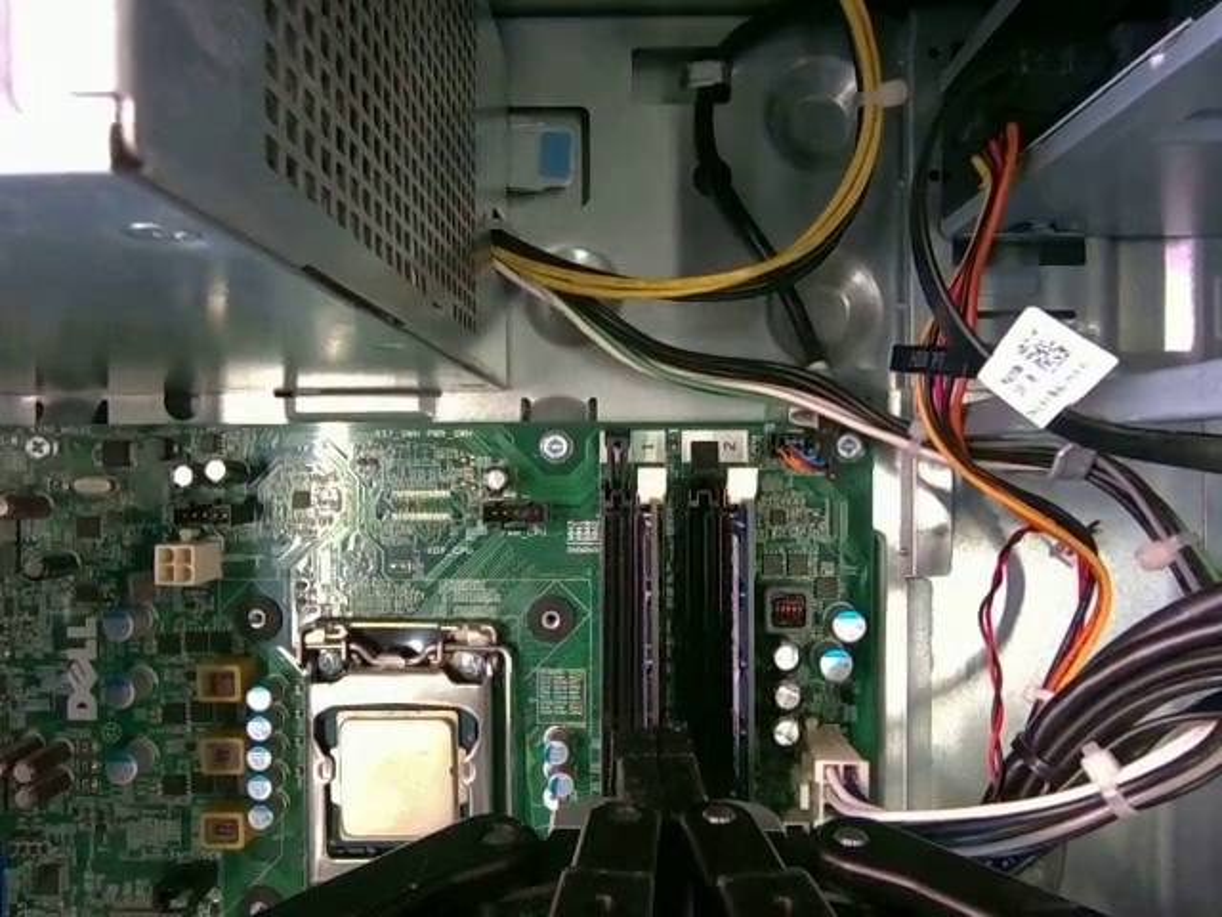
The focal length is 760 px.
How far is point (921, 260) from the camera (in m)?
0.124
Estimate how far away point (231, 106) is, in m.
0.061
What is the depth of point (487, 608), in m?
0.189
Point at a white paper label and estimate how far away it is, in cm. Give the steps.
Pixel: (1041, 371)
Edge pixels: (1005, 338), (1083, 396)
Span in the image = sqrt((1083 - 1005)^2 + (396 - 338)^2) = 97 px
Real span: about 1.3 cm
Distance = focal length * real span / span in the image = 760 * 1.3 / 97 = 10.2 cm
